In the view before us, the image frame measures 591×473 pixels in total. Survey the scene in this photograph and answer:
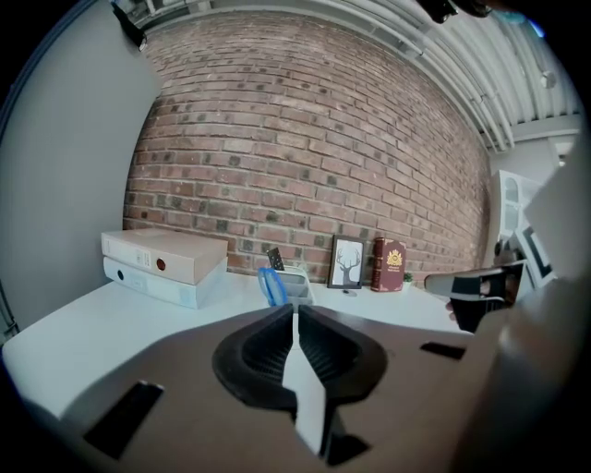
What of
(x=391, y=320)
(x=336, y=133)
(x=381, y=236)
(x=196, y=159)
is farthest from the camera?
(x=381, y=236)

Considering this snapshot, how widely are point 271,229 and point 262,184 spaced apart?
0.165 m

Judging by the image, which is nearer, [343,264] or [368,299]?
[368,299]

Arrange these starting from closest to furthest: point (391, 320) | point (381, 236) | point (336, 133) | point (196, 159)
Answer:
point (391, 320) → point (196, 159) → point (336, 133) → point (381, 236)

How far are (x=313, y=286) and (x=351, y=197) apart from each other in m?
0.381

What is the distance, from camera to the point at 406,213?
1.900 ft

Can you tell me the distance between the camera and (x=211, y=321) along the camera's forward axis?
237 mm

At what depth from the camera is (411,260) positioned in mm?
624

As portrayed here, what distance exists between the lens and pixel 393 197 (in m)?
0.555

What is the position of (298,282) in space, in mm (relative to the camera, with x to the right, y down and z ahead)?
(11, 111, 329)

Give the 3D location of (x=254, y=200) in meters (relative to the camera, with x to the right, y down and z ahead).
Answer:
(-0.141, -0.131, 0.475)

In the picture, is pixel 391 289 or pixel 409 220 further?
pixel 409 220

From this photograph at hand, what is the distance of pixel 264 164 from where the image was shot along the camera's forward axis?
0.461 meters

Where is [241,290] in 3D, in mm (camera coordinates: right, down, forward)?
(-159, 162, 390)

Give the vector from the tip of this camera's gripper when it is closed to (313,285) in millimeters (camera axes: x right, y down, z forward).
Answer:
(66, 133, 408)

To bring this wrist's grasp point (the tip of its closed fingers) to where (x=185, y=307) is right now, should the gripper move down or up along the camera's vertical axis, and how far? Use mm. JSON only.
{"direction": "down", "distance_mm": 107}

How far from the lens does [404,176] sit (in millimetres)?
551

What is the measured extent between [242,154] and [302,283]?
47.3 cm

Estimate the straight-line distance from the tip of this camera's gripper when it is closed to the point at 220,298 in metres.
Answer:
0.313

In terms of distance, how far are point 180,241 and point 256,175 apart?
32.4 cm

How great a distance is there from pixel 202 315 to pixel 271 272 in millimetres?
204

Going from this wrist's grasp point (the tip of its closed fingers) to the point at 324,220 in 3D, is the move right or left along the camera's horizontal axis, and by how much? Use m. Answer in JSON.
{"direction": "right", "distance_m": 0.107}

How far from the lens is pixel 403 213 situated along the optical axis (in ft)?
1.887

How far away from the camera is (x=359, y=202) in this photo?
533 millimetres

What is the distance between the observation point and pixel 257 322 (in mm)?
70

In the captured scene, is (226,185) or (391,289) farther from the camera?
(391,289)

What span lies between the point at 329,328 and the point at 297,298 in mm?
204
